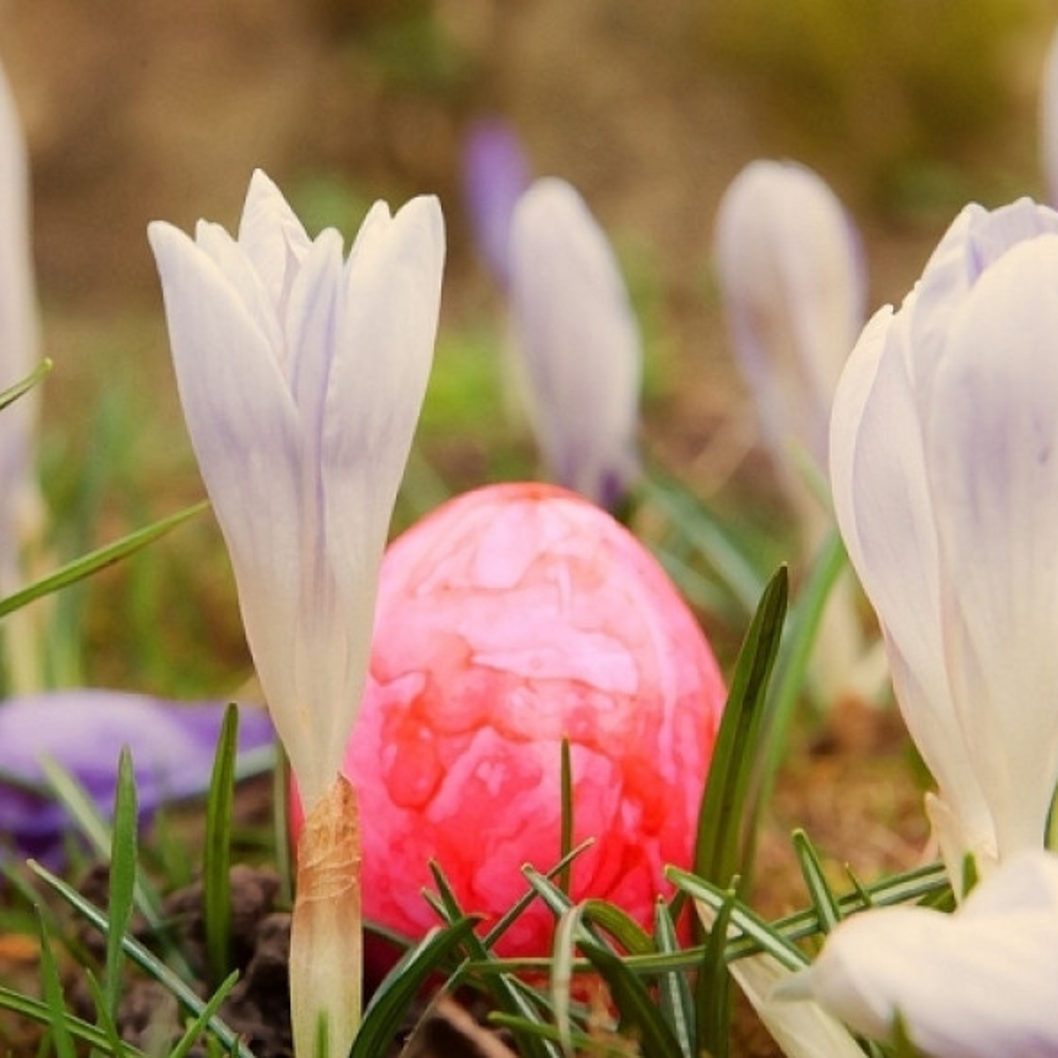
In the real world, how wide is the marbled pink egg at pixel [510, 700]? 4.0 centimeters.
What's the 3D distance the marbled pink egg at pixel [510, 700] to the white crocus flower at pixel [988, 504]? 7.8 centimeters.
